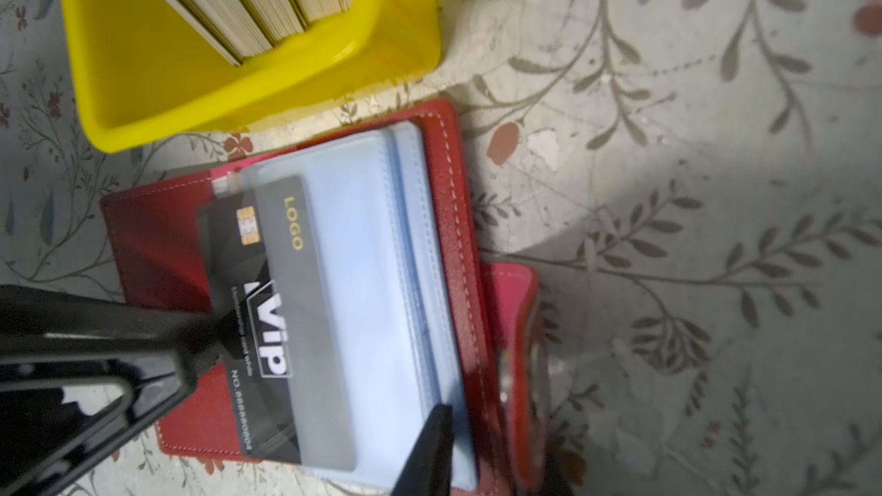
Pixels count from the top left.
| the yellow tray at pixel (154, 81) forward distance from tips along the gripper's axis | 4.6cm |
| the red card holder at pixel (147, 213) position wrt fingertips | 12.8cm to the left; 3.0cm up; 6.2cm forward |
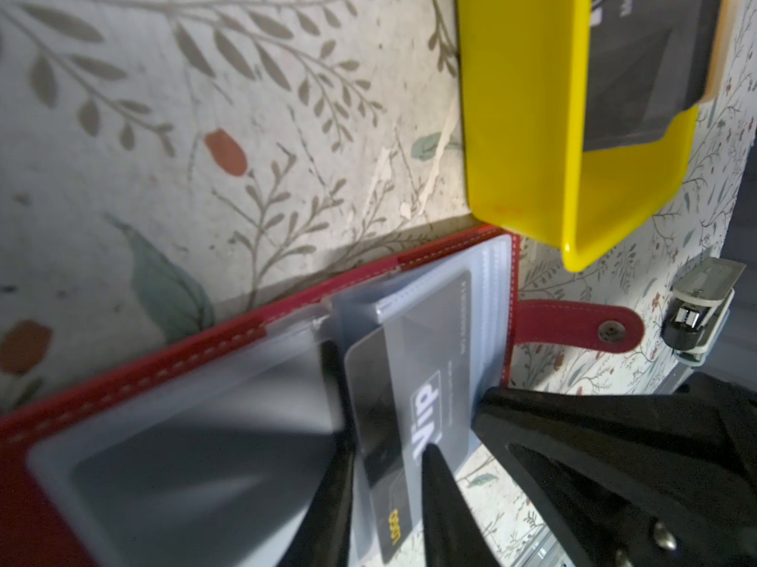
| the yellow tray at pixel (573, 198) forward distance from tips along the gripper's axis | 1.7cm |
